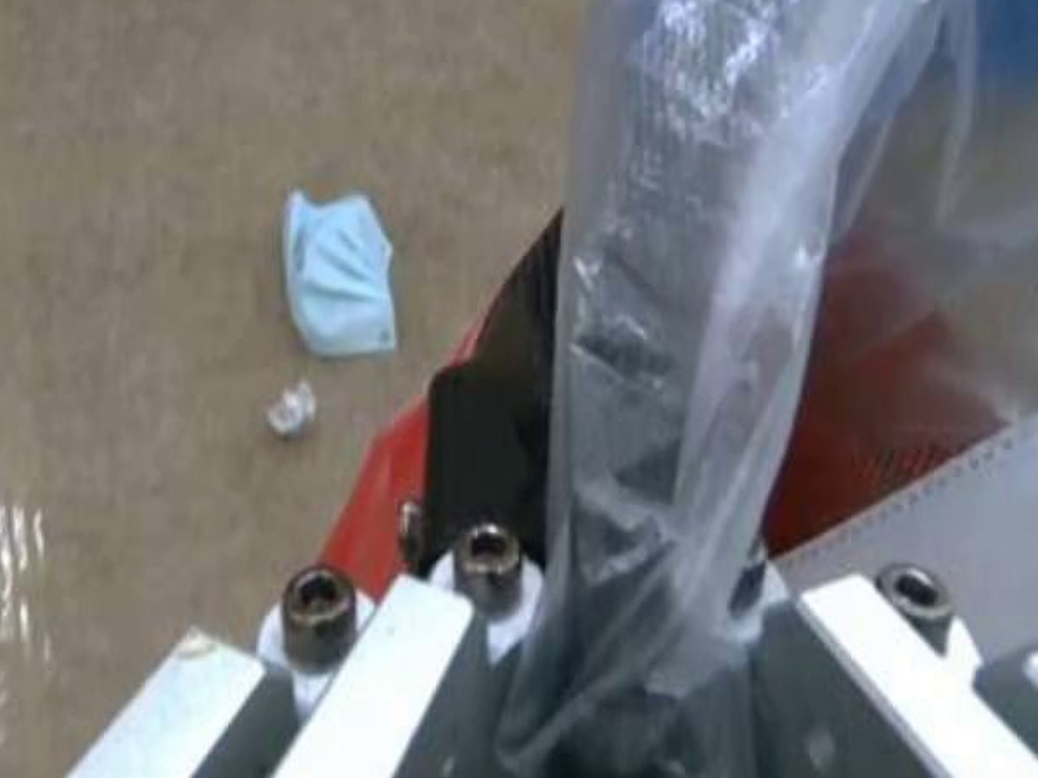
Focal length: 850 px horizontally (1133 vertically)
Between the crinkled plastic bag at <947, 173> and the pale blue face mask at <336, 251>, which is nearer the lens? the crinkled plastic bag
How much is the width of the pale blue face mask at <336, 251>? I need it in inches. roughly 3.2 in
